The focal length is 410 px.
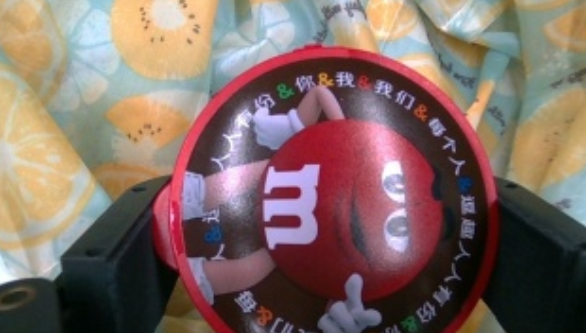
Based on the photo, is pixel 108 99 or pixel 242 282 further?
pixel 108 99

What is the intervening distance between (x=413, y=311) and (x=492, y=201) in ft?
0.089

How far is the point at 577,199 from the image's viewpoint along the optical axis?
131 millimetres

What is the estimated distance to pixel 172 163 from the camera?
0.505ft

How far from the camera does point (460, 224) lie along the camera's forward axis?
8.2 cm

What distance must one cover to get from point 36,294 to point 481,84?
184 mm

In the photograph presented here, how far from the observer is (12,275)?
110 millimetres

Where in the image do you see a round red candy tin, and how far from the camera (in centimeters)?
(333, 214), 7.9 centimeters

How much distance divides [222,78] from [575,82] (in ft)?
0.439

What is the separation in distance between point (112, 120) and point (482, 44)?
15.6 cm

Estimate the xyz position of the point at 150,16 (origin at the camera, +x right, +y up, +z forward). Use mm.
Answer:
(-52, 55, 148)

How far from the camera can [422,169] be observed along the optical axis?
0.081 metres

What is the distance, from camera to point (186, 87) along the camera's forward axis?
149 millimetres

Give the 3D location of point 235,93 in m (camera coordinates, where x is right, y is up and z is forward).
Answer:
(-0.011, 0.014, 0.079)

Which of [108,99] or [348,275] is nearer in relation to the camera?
[348,275]

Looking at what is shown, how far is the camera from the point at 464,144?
82mm

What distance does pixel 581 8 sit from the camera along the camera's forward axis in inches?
6.04

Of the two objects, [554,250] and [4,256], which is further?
[4,256]
